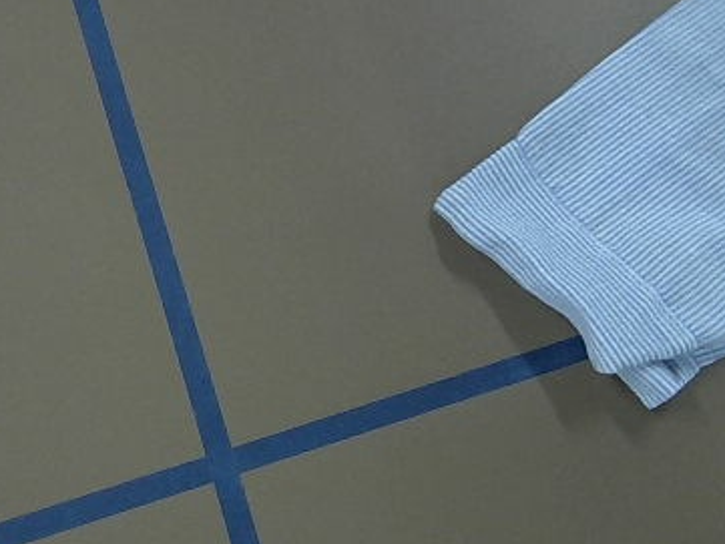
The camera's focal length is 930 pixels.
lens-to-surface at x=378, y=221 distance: 36.9 centimeters
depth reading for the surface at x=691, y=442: 36.0 centimeters
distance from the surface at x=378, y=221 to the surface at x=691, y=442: 14.6 centimeters
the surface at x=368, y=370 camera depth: 35.5 centimeters
